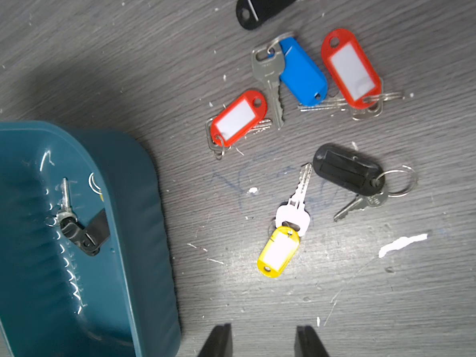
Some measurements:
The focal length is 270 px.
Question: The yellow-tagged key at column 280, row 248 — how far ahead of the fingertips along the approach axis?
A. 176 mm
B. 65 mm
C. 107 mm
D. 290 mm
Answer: C

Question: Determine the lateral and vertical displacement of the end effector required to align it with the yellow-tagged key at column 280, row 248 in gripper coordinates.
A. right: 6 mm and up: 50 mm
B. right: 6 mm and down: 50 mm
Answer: B

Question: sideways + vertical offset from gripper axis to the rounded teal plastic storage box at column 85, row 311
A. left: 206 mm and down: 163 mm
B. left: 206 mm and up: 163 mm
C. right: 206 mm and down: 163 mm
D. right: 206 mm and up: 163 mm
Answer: A

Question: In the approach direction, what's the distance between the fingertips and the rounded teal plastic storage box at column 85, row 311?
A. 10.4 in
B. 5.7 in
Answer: B

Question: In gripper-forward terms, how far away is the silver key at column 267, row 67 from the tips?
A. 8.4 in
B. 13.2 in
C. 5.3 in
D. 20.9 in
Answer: C

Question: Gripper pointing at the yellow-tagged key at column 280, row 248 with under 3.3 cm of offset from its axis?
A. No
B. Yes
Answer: A

